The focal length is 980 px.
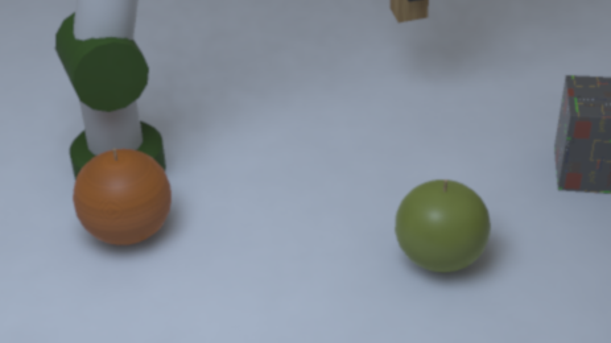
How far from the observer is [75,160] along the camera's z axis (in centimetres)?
82.3

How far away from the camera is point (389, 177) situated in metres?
0.848

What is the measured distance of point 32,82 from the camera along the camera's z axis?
0.991 m

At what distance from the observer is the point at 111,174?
74.2 centimetres

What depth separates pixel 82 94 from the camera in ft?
2.504

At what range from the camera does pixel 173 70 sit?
3.289ft

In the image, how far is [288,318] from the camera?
71.3 centimetres

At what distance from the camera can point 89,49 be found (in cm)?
74.8

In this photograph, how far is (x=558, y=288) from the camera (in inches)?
28.88
